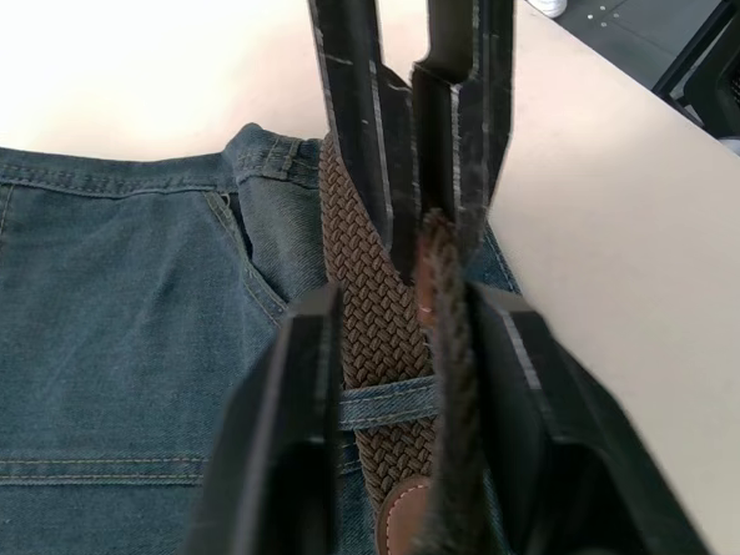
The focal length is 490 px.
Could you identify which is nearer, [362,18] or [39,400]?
[362,18]

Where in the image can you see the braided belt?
(361, 298)

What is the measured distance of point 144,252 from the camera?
23.8 centimetres

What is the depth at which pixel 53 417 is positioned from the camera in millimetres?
210

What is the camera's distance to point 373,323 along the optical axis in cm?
17.4

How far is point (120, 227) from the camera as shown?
24.6cm

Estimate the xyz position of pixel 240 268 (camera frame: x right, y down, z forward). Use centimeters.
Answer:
(-5.9, -0.4, 22.0)

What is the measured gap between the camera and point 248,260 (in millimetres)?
215

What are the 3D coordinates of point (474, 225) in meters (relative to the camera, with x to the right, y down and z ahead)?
(0.020, -0.010, 0.096)

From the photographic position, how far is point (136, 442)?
19.9cm

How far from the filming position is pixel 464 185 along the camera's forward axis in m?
0.090

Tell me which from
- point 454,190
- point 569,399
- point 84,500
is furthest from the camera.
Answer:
point 84,500

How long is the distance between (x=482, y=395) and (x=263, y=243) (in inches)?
5.88

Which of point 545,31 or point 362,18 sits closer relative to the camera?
point 362,18

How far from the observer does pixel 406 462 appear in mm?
159

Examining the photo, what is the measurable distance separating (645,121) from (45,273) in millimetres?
291

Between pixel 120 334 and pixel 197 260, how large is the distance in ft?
0.160

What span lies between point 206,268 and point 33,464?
108 millimetres
